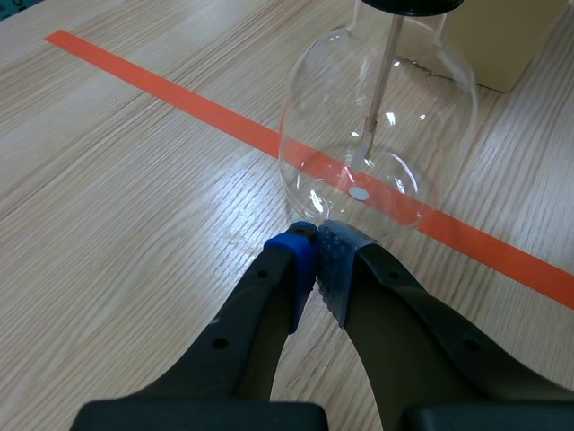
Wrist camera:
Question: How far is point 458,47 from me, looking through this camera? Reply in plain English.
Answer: I'd estimate 26.2 centimetres.

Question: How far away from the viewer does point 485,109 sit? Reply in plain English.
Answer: Somewhere near 25.7 centimetres.

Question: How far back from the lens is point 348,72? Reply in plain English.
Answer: The camera is 27.7 centimetres from point 348,72.

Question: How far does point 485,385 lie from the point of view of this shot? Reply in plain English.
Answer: 6.5 centimetres, roughly.

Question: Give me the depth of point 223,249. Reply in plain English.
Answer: I'd say 19.7 centimetres.

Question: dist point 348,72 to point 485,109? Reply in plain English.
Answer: About 10.6 centimetres, straight-line.

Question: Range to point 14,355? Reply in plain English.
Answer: Its depth is about 16.8 centimetres.

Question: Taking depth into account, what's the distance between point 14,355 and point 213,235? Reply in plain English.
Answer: My estimate is 11.1 centimetres.

